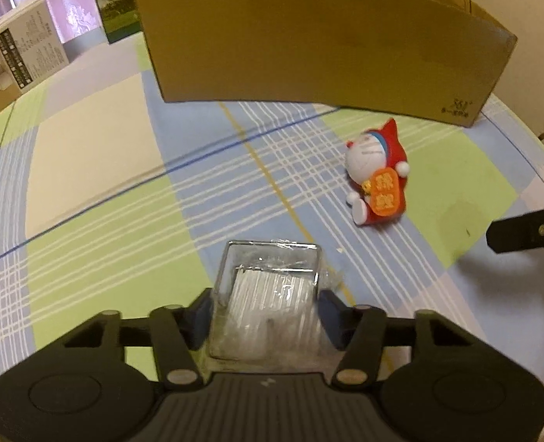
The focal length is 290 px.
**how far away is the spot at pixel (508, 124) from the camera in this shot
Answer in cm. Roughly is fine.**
Looking through the camera, the spot at pixel (508, 124) is about 28 centimeters away.

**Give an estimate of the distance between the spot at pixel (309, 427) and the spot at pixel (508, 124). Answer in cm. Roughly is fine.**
Taking depth into account, the spot at pixel (309, 427) and the spot at pixel (508, 124) are 43 centimeters apart.

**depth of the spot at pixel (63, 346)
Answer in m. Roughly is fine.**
From where the picture was taken, the spot at pixel (63, 346) is about 0.06 meters away.

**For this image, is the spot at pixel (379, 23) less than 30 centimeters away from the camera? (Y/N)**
Y

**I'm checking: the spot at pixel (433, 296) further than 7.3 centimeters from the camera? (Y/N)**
Y

